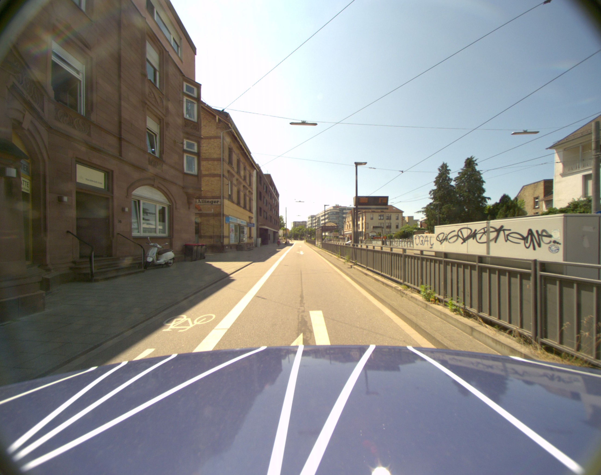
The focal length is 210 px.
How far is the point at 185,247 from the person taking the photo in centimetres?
1252

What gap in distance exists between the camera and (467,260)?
125 inches

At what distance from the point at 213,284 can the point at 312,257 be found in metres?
10.4

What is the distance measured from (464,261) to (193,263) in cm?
1311

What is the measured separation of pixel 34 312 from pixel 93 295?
5.83ft

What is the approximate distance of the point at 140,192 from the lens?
975 cm

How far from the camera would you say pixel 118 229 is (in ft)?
27.5

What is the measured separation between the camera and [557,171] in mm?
20154

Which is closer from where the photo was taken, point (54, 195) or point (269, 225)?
point (54, 195)

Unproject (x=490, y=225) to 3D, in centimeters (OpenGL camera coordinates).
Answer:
(3268, 254, -3662)

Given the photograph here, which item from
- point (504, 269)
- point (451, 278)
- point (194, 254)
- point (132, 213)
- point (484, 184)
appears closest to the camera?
point (504, 269)

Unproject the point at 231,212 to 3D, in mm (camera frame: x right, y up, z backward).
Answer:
(-7423, 2860, -22297)

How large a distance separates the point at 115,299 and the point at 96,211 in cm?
473

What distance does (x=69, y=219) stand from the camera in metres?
6.56

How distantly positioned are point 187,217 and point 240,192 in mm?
13192

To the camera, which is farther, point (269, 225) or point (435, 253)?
point (269, 225)

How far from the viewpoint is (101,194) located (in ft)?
25.3

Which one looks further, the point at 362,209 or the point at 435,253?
the point at 362,209

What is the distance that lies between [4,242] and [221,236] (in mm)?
16693

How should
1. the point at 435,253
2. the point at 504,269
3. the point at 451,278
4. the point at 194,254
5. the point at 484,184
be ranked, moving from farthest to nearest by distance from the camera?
the point at 484,184 → the point at 194,254 → the point at 435,253 → the point at 451,278 → the point at 504,269

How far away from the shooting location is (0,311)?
3.55m

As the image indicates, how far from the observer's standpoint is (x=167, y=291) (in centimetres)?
637

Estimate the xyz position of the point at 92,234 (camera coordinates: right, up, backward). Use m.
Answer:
(-7.98, 0.21, -8.04)
